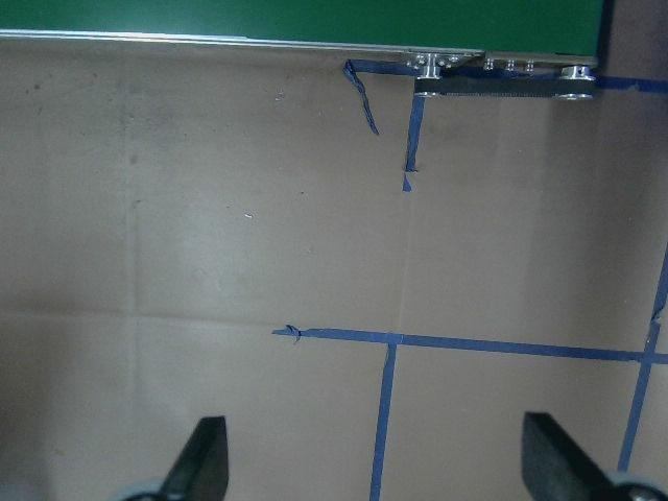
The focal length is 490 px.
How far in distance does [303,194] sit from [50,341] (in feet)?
0.94

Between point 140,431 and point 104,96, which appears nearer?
point 104,96

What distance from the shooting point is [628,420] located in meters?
0.47

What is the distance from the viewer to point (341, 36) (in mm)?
338

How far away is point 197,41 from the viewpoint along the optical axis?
1.124 ft

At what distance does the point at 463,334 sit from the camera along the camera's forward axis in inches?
17.99

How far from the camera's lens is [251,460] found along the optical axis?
1.610 ft

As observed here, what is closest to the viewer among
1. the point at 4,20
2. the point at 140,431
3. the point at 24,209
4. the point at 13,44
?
the point at 4,20

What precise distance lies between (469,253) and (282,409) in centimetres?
23.5

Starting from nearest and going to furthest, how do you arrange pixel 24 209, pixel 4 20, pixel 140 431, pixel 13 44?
1. pixel 4 20
2. pixel 13 44
3. pixel 24 209
4. pixel 140 431

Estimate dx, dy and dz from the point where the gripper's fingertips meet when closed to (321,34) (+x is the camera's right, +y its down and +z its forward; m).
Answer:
(-0.022, -0.208, 0.179)

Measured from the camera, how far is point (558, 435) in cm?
12.7

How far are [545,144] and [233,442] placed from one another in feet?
1.34

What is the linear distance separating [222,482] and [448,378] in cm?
35.9

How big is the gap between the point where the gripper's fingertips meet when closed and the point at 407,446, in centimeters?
35.5

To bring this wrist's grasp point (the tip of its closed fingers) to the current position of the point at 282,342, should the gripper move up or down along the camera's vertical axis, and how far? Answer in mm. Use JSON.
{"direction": "down", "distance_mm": 31}

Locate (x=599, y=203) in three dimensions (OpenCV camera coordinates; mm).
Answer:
(233, -42, 428)

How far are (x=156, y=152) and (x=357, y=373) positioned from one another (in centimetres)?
27.5

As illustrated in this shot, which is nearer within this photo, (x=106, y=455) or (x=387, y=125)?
(x=387, y=125)

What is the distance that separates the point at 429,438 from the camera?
0.48 m

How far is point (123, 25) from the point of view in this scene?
1.117 feet

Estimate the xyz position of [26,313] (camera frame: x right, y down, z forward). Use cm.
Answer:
(-29.8, 6.1, 46.5)

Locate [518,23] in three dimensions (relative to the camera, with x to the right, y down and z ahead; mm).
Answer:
(125, -156, 333)

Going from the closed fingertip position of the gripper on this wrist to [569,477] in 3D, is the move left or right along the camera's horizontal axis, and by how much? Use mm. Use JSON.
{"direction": "right", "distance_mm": 44}

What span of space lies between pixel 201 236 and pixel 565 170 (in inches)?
12.93

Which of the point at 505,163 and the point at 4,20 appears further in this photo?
the point at 505,163

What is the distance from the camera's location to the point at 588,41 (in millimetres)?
333
